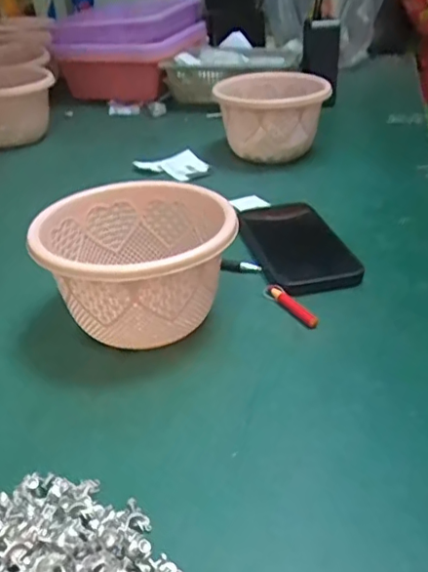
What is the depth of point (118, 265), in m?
0.40
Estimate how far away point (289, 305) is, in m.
0.47
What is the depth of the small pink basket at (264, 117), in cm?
77.4
